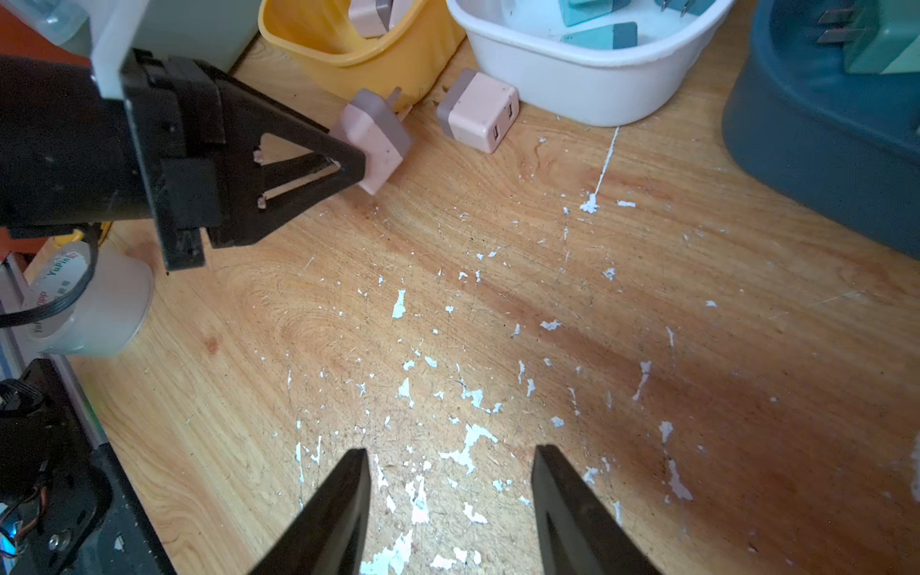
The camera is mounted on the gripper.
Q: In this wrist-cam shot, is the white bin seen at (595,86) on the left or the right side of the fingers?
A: Right.
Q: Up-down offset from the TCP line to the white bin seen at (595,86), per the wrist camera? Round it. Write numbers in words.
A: Ten centimetres up.
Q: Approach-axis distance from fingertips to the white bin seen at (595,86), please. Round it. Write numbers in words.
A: Fourteen centimetres.
